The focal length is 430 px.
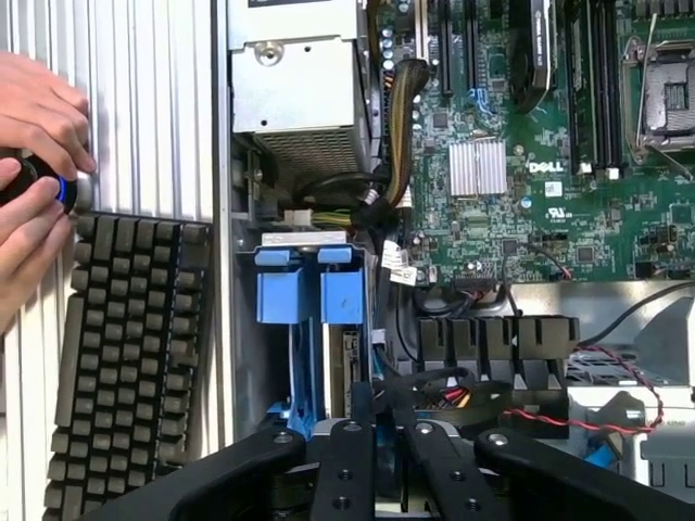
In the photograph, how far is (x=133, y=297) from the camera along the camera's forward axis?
36.6 centimetres

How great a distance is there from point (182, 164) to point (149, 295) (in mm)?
129

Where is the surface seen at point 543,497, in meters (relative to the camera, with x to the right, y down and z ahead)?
(0.041, 0.048, 0.087)

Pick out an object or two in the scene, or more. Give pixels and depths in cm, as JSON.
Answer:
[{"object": "blue plastic cage", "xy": [304, 295], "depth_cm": 23.6}, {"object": "keyboard", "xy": [130, 358], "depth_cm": 36.5}]

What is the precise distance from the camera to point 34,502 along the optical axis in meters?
0.403

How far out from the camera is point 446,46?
1.139 feet

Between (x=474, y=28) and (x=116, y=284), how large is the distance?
1.210ft

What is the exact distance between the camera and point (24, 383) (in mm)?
411

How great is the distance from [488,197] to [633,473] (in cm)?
21.4

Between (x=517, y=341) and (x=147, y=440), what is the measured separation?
30.9cm

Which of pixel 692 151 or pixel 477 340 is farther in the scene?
pixel 692 151

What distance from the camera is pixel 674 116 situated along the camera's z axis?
33.3 centimetres

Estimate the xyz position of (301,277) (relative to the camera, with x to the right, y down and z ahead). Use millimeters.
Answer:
(-24, 6, 229)

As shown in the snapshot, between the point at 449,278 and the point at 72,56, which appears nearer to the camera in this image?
the point at 449,278

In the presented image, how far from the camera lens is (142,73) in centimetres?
40.8

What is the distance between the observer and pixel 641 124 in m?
0.333

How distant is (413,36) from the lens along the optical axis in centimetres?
35.3

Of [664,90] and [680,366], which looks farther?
[664,90]
